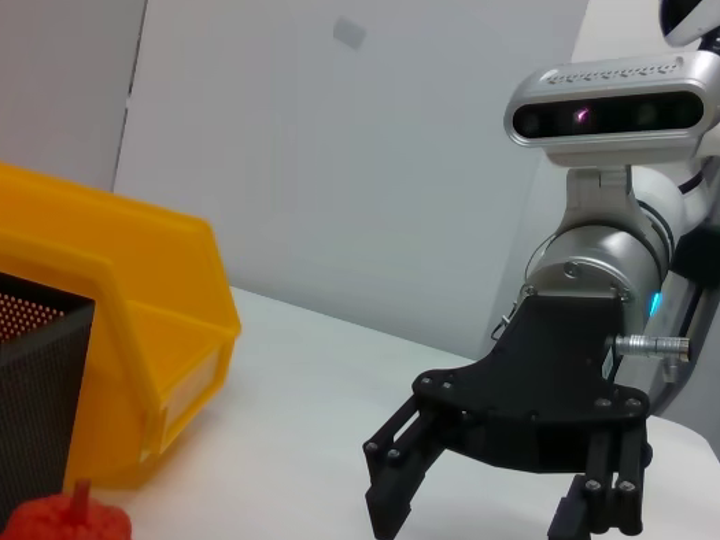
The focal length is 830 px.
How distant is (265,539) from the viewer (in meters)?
0.408

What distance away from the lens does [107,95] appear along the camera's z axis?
78.3 centimetres

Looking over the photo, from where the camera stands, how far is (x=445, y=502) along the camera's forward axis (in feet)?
1.628

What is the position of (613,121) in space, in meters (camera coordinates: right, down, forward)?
(0.103, -0.061, 0.349)

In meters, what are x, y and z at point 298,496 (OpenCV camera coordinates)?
(-0.034, 0.125, 0.456)

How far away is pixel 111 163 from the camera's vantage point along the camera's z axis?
2.734ft

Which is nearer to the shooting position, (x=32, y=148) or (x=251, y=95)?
(x=32, y=148)

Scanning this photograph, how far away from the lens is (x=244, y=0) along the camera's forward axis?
2.613ft

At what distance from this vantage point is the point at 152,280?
0.502 meters

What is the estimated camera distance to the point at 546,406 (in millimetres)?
322

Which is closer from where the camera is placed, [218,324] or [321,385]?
[218,324]

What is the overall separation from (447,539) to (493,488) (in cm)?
8.5

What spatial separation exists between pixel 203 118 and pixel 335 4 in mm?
168

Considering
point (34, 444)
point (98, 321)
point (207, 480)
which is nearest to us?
point (34, 444)

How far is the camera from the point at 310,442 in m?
0.528

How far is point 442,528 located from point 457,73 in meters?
0.460

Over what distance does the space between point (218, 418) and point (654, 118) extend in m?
0.316

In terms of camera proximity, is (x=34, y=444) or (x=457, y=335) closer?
(x=34, y=444)

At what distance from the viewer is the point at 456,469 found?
0.545 meters

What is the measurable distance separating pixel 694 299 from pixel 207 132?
1455mm

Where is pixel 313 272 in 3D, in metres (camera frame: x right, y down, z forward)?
(-0.047, 0.002, 0.842)

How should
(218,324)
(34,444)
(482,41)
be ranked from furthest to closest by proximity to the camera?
(482,41)
(218,324)
(34,444)

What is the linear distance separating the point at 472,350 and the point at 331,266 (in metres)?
0.164
